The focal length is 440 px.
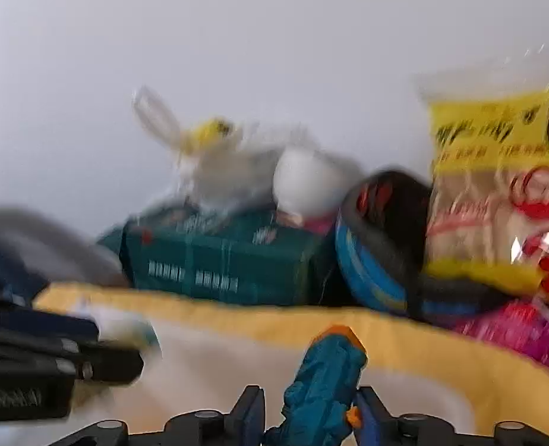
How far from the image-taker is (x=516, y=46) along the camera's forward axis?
17.90 inches

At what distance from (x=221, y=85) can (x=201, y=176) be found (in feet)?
0.628

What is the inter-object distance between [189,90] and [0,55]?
53.9 cm

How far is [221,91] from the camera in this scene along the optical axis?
0.668 m

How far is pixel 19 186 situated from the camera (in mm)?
943

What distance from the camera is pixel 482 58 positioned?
48.4cm

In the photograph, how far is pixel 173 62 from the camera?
26.88 inches

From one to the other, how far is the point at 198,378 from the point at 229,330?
0.156m

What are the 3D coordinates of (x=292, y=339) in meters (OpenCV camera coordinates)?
(0.017, 0.110, 0.410)

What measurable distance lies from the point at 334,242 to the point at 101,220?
1.812ft

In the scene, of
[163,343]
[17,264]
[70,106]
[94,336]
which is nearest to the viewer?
[94,336]

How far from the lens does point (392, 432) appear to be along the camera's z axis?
9.6 centimetres

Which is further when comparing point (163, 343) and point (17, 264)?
point (17, 264)

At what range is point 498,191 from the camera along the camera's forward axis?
16.31 inches

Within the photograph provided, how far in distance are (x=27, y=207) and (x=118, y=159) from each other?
348 mm

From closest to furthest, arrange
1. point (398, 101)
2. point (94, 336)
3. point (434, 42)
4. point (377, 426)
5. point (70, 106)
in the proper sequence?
point (377, 426) → point (94, 336) → point (434, 42) → point (398, 101) → point (70, 106)

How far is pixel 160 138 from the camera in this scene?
1.605 ft

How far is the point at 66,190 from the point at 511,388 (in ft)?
2.920

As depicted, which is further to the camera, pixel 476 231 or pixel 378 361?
pixel 476 231

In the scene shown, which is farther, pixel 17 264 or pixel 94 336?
pixel 17 264

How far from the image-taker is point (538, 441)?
7.2cm

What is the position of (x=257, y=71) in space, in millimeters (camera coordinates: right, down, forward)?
(-27, -227, 634)

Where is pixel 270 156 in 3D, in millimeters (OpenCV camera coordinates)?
(-6, -86, 568)
